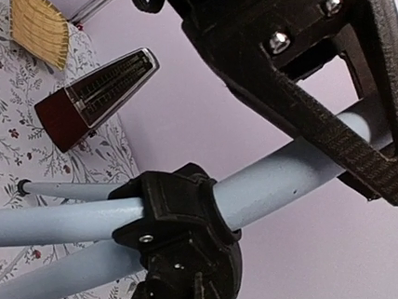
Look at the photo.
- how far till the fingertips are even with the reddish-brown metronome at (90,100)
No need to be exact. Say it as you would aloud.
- Thirty-nine centimetres.
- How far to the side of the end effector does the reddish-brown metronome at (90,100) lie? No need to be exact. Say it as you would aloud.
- Left: twelve centimetres.
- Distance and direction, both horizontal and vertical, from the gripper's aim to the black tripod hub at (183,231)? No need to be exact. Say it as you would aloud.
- Right: zero centimetres, up: two centimetres.
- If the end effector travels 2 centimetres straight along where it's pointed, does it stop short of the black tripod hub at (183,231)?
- Nope.
